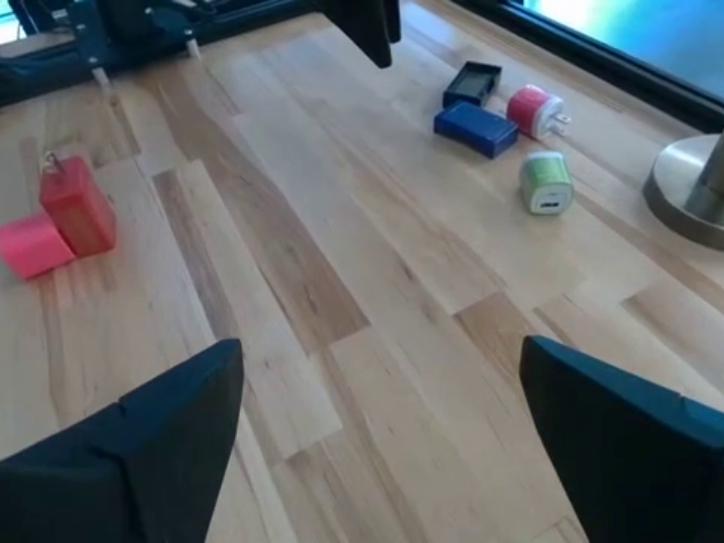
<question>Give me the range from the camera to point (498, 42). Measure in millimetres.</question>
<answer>524 millimetres</answer>
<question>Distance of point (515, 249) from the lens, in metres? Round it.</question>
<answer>0.33 metres</answer>
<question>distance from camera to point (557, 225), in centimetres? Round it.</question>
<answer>34 centimetres</answer>
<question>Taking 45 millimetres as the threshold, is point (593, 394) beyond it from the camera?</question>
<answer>yes</answer>
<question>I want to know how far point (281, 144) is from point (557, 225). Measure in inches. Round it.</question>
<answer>9 inches</answer>
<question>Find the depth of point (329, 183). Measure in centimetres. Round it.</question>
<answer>39 centimetres</answer>
